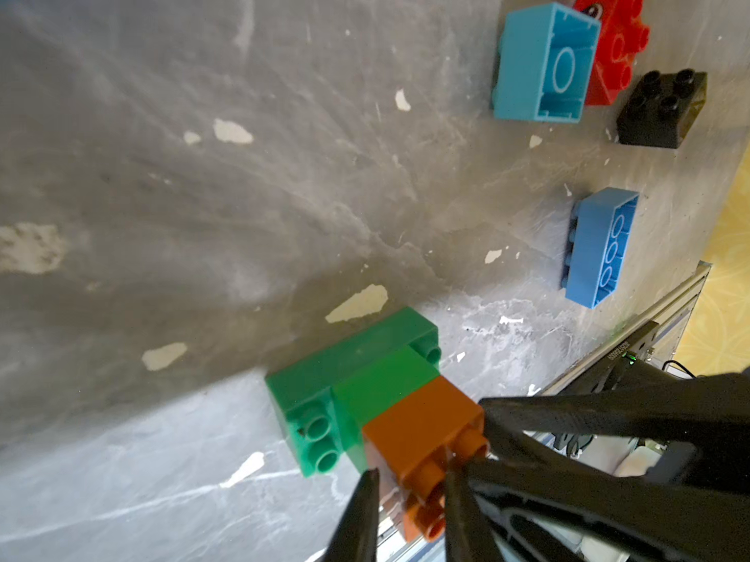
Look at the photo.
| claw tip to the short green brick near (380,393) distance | 2.7 cm |
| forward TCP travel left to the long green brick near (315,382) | 2.7 cm |
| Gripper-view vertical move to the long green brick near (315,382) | up |
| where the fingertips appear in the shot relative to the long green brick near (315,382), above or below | below |
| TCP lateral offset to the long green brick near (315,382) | 3.0 cm left |
